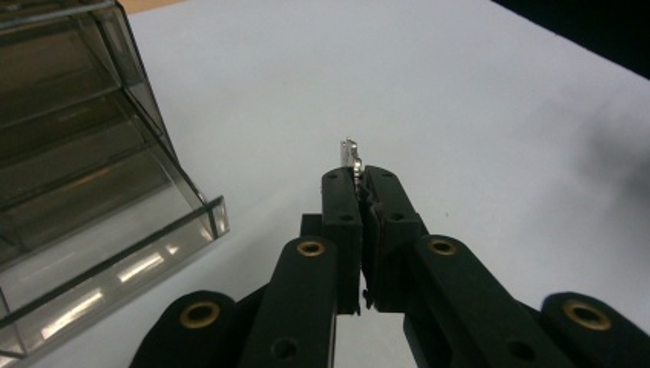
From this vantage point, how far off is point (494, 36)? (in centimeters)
The camera is 35.3 cm from point (494, 36).
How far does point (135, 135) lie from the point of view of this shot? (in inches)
I'd estimate 6.1 in.
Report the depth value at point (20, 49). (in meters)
Point (20, 49) sits about 0.107 m away.
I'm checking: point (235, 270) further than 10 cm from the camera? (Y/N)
Y
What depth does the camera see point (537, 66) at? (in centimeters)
I'd estimate 32.7 cm.
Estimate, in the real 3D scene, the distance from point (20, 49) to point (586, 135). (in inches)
~14.1 in
